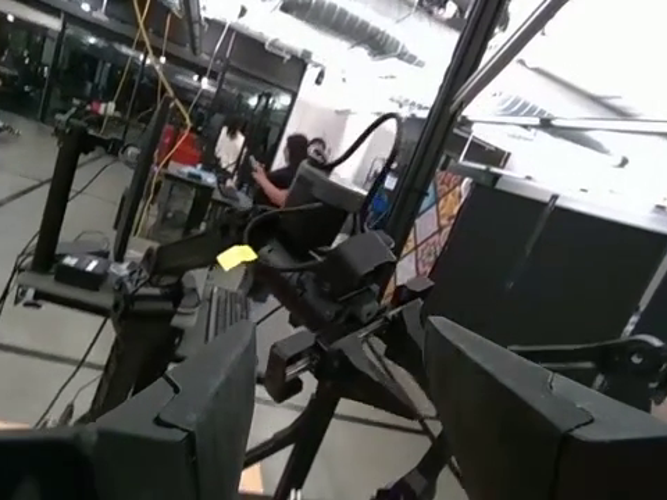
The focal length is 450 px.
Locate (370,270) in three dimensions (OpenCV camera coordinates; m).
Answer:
(0.030, 0.017, 0.380)

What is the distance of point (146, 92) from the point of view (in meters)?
5.00

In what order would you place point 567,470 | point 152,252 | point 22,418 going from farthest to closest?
point 22,418
point 152,252
point 567,470

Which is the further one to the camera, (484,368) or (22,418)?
(22,418)

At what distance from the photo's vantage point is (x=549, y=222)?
9.781 feet

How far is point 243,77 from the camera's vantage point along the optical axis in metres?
5.14

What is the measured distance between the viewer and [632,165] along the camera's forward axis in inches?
161.39

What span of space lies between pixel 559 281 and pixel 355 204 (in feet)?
8.93

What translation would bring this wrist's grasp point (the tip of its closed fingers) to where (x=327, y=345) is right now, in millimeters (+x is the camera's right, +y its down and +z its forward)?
(-7, 55, 248)

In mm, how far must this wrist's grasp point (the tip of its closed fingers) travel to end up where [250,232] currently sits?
352

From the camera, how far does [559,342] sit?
2659 mm

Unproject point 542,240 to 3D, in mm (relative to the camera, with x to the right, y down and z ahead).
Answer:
(1332, -57, 2983)

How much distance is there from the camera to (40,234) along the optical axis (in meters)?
1.10

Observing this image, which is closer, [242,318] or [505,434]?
[505,434]

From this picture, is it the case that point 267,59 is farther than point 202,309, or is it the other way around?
point 267,59

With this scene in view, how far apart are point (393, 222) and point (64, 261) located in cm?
89.2

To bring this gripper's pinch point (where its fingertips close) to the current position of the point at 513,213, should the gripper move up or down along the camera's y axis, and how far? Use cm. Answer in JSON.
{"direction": "up", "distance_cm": 28.1}

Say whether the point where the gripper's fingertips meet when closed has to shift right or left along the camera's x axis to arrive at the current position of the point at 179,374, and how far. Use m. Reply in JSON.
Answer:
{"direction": "left", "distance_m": 0.027}

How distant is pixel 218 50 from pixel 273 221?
5.29 metres

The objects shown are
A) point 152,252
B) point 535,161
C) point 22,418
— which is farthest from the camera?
point 535,161

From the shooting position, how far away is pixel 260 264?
0.44 meters

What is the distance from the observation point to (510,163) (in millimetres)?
4813

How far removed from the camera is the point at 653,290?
228.2 cm

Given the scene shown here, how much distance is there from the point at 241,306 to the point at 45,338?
1.60 meters

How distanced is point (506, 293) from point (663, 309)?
0.99 meters

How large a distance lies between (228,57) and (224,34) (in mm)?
256

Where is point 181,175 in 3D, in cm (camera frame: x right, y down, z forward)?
(-117.9, -57.3, 339.7)
